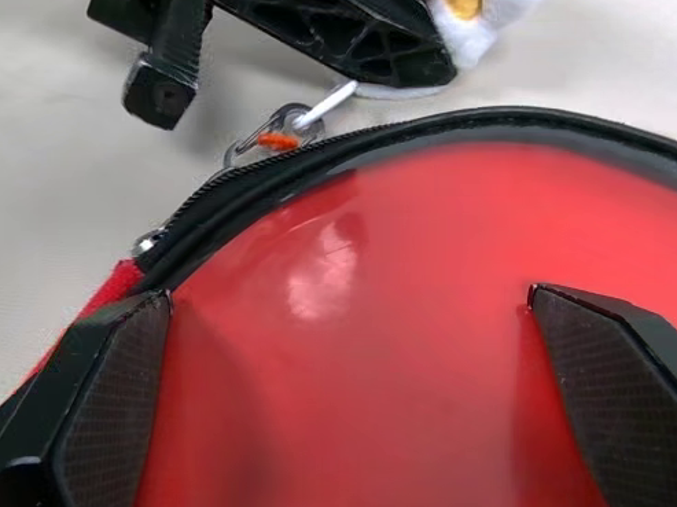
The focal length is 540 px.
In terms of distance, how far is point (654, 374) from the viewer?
0.236 ft

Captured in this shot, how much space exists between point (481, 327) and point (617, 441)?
0.035 m

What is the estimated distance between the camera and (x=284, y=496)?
0.289 feet

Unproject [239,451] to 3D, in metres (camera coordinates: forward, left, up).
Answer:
(0.091, 0.017, -0.034)

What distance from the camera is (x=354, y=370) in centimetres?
10.0

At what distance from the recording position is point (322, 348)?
0.102 meters

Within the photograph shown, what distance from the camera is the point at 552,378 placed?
3.91 inches

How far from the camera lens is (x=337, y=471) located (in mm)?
91

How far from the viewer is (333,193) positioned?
12.0 cm

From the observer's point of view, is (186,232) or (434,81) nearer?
(186,232)

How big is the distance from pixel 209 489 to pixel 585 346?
65 millimetres

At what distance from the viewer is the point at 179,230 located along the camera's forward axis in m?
0.108

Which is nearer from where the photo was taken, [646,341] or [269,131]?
[646,341]

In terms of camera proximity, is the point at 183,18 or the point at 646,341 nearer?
the point at 646,341

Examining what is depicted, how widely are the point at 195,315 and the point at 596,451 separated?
7.2 centimetres

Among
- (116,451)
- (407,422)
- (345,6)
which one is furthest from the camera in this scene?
(345,6)

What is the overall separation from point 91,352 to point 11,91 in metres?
0.151

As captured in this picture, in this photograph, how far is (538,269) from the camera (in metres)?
0.115

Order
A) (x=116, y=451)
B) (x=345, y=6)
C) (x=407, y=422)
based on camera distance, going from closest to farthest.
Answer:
(x=116, y=451)
(x=407, y=422)
(x=345, y=6)

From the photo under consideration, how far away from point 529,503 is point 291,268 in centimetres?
6.0

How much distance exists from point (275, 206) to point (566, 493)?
0.075m

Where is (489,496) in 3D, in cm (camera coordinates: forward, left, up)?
(9.0, -2.5, -4.0)

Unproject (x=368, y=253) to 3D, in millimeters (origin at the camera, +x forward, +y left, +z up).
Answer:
(114, -6, 0)
